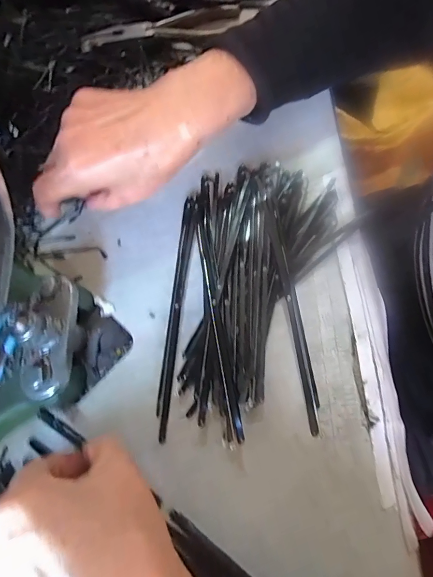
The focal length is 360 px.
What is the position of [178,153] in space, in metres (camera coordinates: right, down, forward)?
(-0.024, -0.096, 0.255)

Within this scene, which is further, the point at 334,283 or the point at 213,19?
the point at 213,19

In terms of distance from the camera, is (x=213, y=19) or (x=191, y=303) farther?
(x=213, y=19)

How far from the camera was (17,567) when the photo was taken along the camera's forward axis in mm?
168

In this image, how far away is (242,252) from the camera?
0.278 m

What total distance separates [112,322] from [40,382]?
6.2 centimetres

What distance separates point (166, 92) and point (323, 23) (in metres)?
0.138

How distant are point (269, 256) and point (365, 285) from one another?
0.074 m

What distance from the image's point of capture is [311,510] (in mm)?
227

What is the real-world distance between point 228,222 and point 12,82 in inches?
9.58

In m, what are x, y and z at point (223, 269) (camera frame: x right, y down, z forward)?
(0.008, -0.016, 0.272)

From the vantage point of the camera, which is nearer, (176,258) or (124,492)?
(124,492)

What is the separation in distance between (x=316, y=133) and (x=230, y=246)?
0.137 metres

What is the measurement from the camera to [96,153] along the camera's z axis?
0.245 metres

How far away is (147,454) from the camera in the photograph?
0.256 meters

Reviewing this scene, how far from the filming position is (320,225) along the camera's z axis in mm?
279

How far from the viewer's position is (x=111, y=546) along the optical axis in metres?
0.168

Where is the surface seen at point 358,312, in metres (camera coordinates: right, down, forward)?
(0.104, 0.016, 0.251)

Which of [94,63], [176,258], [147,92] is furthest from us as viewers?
[94,63]

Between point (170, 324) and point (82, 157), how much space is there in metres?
0.129

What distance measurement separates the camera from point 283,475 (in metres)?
0.235

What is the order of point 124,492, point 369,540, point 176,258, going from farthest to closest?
point 176,258 > point 369,540 > point 124,492

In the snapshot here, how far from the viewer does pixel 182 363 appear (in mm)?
266
